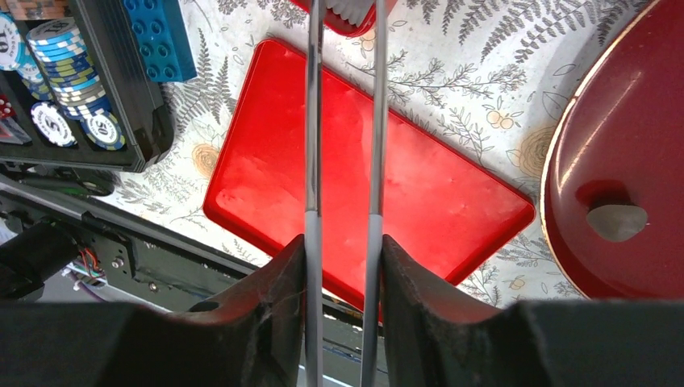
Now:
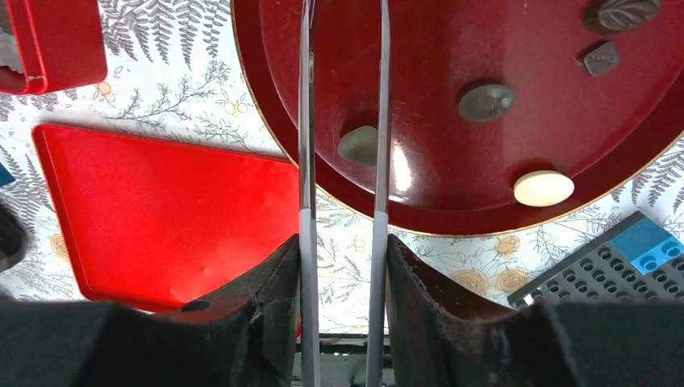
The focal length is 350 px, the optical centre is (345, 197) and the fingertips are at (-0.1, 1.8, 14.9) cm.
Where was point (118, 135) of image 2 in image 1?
[349, 86]
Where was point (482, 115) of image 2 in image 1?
out of view
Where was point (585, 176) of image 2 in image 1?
out of view
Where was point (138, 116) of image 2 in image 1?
[385, 78]
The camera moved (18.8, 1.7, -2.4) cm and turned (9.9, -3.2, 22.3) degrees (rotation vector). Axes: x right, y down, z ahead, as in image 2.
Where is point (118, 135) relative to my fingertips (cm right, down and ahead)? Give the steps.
Match in image 1: (349, 86)
Lens distortion: small
Without the rotation = (349, 86) rotated by (-9.9, 3.2, -22.3) degrees = (338, 151)
Shift in x = 338 - 118 = 220 px
Pixels from centre = 338 - 345 = -7 px
Depth = (focal length · move right - pixels from centre · move ahead) / shift = (350 · 18.8 - (-7) · (-2.4)) / 220 = (6580 - 16.8) / 220 = 6563.2 / 220 = 29.8 cm
Right of the camera ≈ -19.6 cm
Down from the camera ≈ -5.3 cm
Offset = (right, down, depth) - fingertips = (-19.6, -5.3, 29.8) - (-0.1, 1.8, 14.9) = (-19.5, -7.1, 14.9) cm
Would closing now pinch that exact spot? no
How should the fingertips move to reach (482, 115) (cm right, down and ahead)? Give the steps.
Match in image 1: out of view, so can't triangulate
Depth by eye ≈ 23.5 cm
Right of the camera = (x - centre x) · depth / focal length = (482 - 345) · 23.5 / 350 = 9.2 cm
Down from the camera = (y - centre y) · depth / focal length = (115 - 197) · 23.5 / 350 = -5.5 cm
Offset = (right, down, depth) - fingertips = (9.2, -5.5, 23.5) - (-0.1, 1.8, 14.9) = (9.3, -7.3, 8.6) cm
Would closing now pinch that exact spot? no
